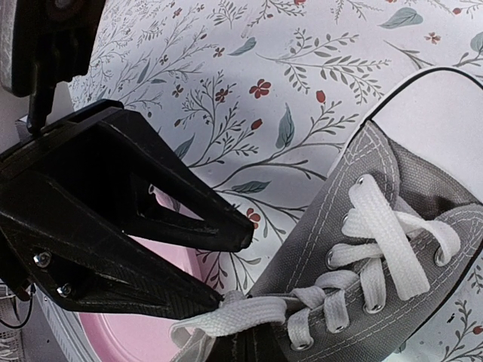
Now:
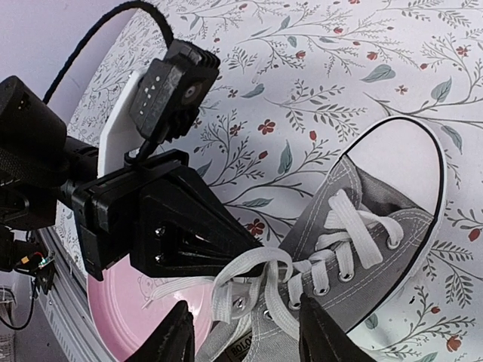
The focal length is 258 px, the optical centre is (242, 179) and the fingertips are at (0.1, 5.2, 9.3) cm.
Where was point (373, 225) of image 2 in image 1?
[416, 234]
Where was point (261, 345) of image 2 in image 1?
out of view
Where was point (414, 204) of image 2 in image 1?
[473, 197]
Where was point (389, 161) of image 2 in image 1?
[436, 131]
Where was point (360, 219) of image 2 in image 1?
[399, 226]
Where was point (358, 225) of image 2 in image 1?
[396, 236]
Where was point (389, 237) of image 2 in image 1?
[441, 250]
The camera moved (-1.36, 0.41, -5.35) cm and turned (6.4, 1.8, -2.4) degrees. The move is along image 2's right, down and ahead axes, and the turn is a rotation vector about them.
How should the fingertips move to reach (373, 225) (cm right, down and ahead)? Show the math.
Match in image 1: (416, 234)
Lens distortion: noticeable, but triangulation still works here
Corrected for the turn = (416, 234) rotated by (-6.4, -1.8, 2.4) degrees = (407, 271)
Parallax in y = 271 - 225 = 46 px
Pixels from centre = 271 - 179 = 92 px
Depth = (focal length * move down - pixels from centre * move ahead) / parallax = (258 * 0.41 - 92 * (-5.35)) / 46 = (105.78 - (-492.2)) / 46 = 597.98 / 46 = 13.0 cm
Right of the camera ≈ 7.3 cm
Down from the camera ≈ 2.6 cm
Offset = (right, down, depth) - fingertips = (7.3, 2.6, 13.0) - (0.1, 5.2, 9.3) = (7.2, -2.6, 3.7) cm
Between the fingers? no
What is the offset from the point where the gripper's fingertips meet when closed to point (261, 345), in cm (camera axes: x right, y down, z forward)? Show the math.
Match in image 1: out of view, so can't triangulate
Depth ≈ 13.1 cm
Right of the camera ≈ 1.1 cm
Down from the camera ≈ 9.8 cm
Offset = (right, down, depth) - fingertips = (1.1, 9.8, 13.1) - (0.1, 5.2, 9.3) = (1.0, 4.6, 3.8) cm
Between the fingers? no
